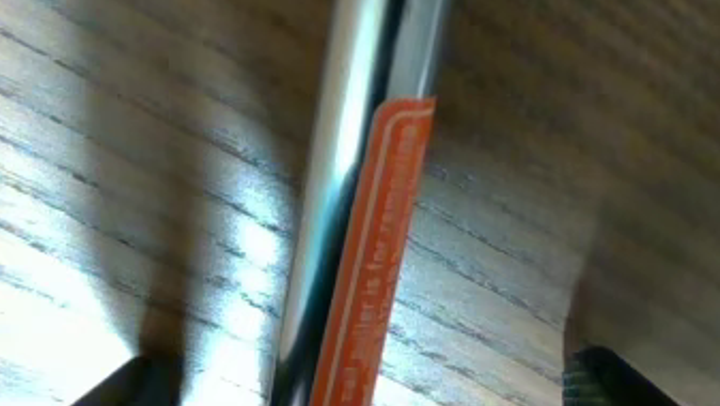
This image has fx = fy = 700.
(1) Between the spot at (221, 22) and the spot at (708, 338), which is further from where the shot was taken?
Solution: That's the spot at (708, 338).
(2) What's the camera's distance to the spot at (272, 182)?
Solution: I'd say 8.8 centimetres.
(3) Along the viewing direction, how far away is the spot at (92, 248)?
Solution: Maybe 9.3 centimetres.
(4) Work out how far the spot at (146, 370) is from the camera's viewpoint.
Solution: Estimated at 9.0 centimetres.
